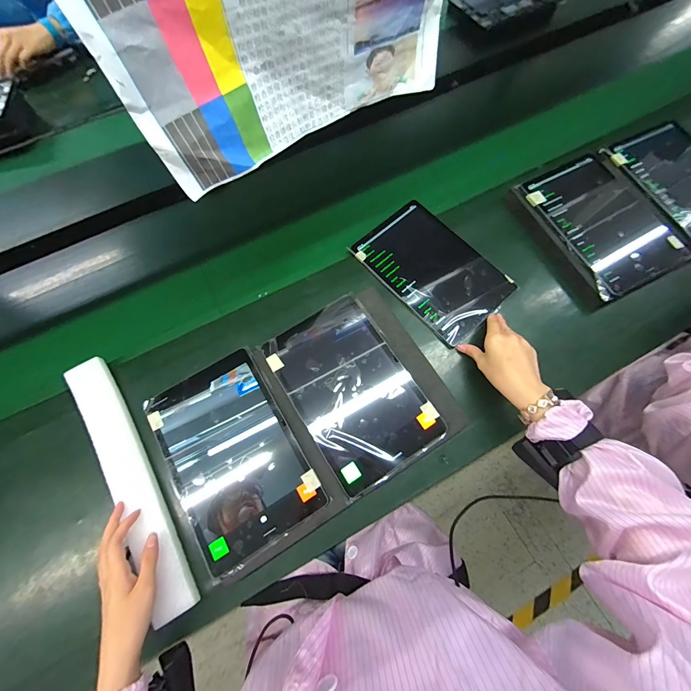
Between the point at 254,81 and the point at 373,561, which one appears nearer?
the point at 254,81

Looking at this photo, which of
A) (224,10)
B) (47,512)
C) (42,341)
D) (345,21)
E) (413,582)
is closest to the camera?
(224,10)

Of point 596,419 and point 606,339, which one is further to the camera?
point 596,419

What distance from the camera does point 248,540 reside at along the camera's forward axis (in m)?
0.387

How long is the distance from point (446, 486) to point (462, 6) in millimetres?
1507

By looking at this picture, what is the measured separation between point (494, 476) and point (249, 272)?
1.218 metres

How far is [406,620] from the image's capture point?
272mm

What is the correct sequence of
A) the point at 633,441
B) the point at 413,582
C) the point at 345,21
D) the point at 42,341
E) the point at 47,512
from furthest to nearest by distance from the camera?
the point at 633,441
the point at 42,341
the point at 47,512
the point at 413,582
the point at 345,21

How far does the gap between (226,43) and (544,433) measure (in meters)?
0.483

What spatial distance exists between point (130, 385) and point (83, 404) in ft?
0.207

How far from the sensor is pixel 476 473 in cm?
123.3

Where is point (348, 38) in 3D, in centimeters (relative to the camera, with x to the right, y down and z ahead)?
(0.2, -27.5, 27.7)

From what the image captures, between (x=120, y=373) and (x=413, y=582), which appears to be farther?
(x=120, y=373)

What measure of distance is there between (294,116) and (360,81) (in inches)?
3.05

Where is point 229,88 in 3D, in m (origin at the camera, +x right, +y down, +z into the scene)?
(-0.099, -0.220, 0.265)

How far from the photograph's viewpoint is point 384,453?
431 millimetres

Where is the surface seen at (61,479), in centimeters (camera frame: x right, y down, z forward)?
(-40.7, 19.2, 44.2)

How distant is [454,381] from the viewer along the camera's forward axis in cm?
51.6

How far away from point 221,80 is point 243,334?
0.331m

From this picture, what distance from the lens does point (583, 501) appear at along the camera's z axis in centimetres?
32.0

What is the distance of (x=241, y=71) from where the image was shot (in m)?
0.261

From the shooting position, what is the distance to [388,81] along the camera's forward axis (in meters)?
0.329

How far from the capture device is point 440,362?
51.6 cm
